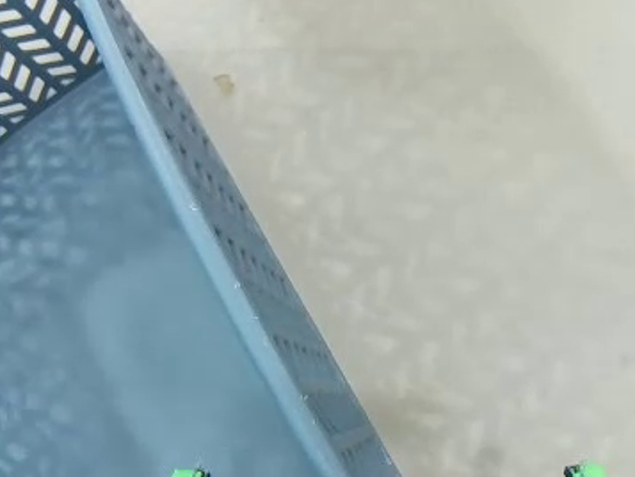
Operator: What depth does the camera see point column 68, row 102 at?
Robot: around 11.8 inches
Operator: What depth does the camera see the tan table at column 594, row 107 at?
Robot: around 9.9 inches
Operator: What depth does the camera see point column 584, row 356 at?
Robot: around 9.1 inches
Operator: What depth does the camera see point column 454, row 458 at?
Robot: around 9.2 inches
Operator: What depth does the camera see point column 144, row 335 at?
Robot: around 10.5 inches
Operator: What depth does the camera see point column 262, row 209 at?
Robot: around 10.7 inches
